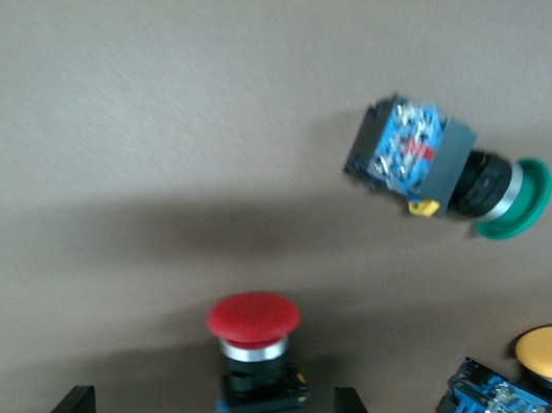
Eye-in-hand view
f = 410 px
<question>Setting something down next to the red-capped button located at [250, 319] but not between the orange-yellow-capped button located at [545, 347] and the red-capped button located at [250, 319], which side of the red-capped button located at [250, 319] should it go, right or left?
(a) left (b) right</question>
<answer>(a)</answer>
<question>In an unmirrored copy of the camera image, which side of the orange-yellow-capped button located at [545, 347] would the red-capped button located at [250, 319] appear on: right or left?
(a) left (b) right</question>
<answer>(a)</answer>
